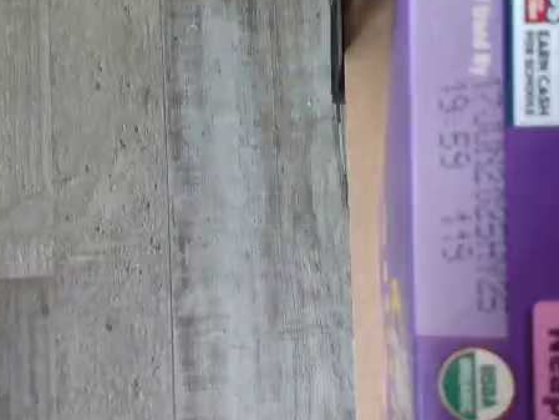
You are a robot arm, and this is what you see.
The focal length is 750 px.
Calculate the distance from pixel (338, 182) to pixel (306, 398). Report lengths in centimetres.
My estimate is 10.7 centimetres.
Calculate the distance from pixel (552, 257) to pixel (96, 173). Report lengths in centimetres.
My estimate is 31.4 centimetres.
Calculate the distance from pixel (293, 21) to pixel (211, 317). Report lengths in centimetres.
My estimate is 15.4 centimetres.
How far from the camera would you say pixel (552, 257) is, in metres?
That's 0.097 metres.
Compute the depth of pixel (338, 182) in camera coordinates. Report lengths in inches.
Approximately 14.7 inches.
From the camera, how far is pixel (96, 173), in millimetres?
I'd estimate 382 millimetres.
